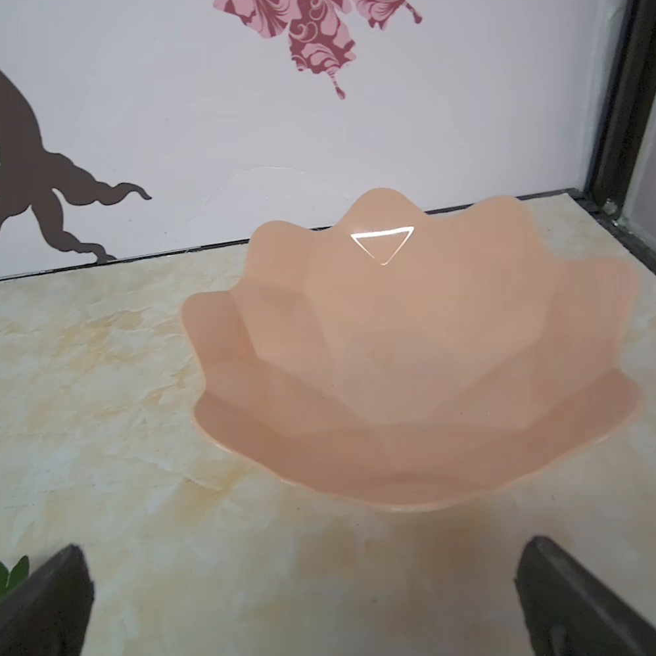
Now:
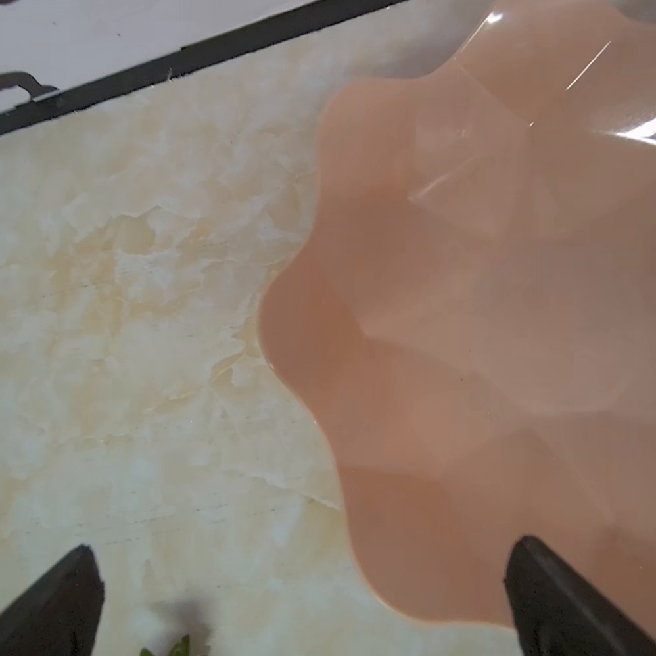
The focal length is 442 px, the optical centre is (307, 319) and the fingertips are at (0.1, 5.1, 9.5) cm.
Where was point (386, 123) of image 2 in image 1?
[290, 246]
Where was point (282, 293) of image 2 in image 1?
[202, 303]
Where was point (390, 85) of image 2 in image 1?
[296, 228]
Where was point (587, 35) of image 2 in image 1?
[407, 220]
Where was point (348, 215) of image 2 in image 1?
[261, 291]
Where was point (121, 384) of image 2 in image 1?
[75, 400]
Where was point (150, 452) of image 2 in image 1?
[75, 444]
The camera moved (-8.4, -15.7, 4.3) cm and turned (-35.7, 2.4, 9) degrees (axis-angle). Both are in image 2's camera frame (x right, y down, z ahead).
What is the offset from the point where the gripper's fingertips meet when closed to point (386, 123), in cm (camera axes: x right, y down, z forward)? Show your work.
In image 1: (290, 246)
Lens distortion: small
Without the rotation = (290, 246) rotated by (35.7, -2.4, -9) degrees = (217, -116)
Parallax in y = -116 − 123 = -239 px
Pixels from centre = -116 − 319 = -435 px
Depth = (focal length × move down − pixels from centre × move ahead) ÷ parallax = (442 × (-15.7) − (-435) × 4.3) ÷ (-239) = (-6939.4 − (-1870.5)) ÷ (-239) = -5068.9 ÷ (-239) = 21.2 cm
Right of the camera ≈ 3.8 cm
Down from the camera ≈ -8.7 cm
From the fingertips = (right, down, depth) − fingertips = (3.8, -8.7, 21.2) − (0.1, 5.1, 9.5) = (3.7, -13.8, 11.7) cm
If I closed now, would that point be between the fingertips? no
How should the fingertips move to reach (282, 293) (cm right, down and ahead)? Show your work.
In image 1: (202, 303)
Lens distortion: small
Without the rotation = (202, 303) rotated by (35.7, -2.4, -9) degrees = (125, 2)
Parallax in y = 2 − 293 = -291 px
Pixels from centre = 2 − 319 = -317 px
Depth = (focal length × move down − pixels from centre × move ahead) ÷ parallax = (442 × (-15.7) − (-317) × 4.3) ÷ (-291) = (-6939.4 − (-1363.1)) ÷ (-291) = -5576.3 ÷ (-291) = 19.2 cm
Right of the camera = (x − centre x) × depth ÷ focal length = (282 − 307) × 19.2 ÷ 442 = -1.1 cm
Down from the camera = (y − centre y) × depth ÷ focal length = (293 − 319) × 19.2 ÷ 442 = -1.1 cm
From the fingertips = (right, down, depth) − fingertips = (-1.1, -1.1, 19.2) − (0.1, 5.1, 9.5) = (-1.2, -6.2, 9.7) cm
If I closed now, would that point be between the fingertips? no
